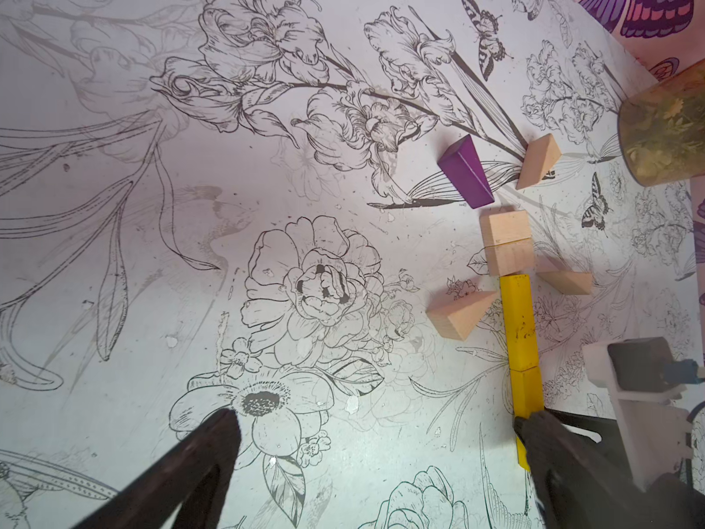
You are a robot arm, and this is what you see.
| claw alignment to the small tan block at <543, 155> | 7.0 inches right, 1.4 inches up. |
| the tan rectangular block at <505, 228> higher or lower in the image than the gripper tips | Higher. |
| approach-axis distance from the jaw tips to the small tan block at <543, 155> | 11.1 inches. |
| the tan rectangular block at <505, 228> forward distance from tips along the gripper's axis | 8.8 inches. |
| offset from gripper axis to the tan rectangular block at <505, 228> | 4.9 inches right, 0.9 inches down. |
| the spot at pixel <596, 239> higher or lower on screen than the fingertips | Higher. |
